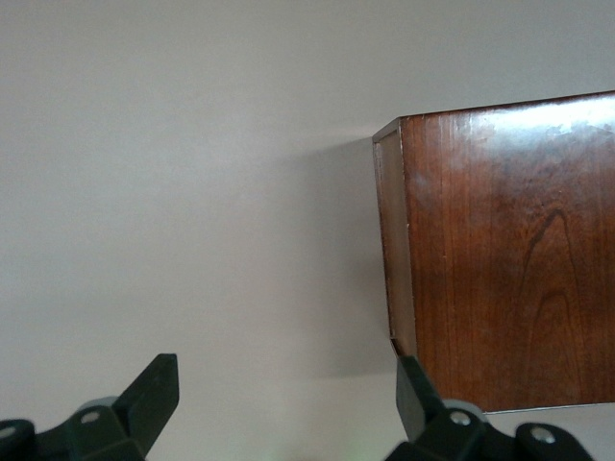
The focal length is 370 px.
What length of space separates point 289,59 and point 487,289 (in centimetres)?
43.6

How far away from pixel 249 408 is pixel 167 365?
60.0 cm

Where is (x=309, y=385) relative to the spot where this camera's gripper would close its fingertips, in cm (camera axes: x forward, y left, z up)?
(49.7, -0.9, -20.7)

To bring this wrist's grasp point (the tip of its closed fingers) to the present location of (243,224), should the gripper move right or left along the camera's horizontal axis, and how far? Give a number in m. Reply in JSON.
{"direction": "left", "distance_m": 0.101}

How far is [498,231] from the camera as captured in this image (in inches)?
15.57

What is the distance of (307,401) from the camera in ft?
2.187

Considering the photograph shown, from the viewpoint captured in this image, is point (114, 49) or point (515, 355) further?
point (114, 49)

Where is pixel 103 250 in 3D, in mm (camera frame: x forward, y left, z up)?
(634, 355, -27)

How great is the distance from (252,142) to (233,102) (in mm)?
69

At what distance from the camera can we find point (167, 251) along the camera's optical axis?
2.069 feet

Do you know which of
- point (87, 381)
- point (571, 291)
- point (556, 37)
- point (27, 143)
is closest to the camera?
point (571, 291)

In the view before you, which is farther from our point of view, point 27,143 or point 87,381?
point 87,381

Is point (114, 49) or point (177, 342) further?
point (177, 342)

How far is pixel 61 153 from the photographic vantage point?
0.610 meters

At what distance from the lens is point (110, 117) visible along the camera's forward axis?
1.962 ft

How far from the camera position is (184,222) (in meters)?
0.622

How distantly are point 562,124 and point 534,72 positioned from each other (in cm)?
24.7

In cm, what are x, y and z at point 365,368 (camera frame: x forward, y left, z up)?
(65.2, -9.7, -23.5)

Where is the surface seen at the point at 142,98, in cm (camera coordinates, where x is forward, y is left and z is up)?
(59.2, 26.8, 21.8)

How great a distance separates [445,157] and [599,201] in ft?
0.557

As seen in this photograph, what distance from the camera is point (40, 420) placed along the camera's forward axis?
689 millimetres

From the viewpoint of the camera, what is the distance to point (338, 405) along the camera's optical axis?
0.665 meters

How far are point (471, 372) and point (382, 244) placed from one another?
0.244 metres

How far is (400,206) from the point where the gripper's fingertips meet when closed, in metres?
0.299

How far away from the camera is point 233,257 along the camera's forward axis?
62.9 cm

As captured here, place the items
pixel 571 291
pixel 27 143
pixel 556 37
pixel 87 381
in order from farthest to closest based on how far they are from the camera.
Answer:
pixel 87 381, pixel 27 143, pixel 556 37, pixel 571 291

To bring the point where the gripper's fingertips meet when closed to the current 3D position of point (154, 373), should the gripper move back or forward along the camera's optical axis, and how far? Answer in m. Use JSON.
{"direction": "back", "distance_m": 0.033}
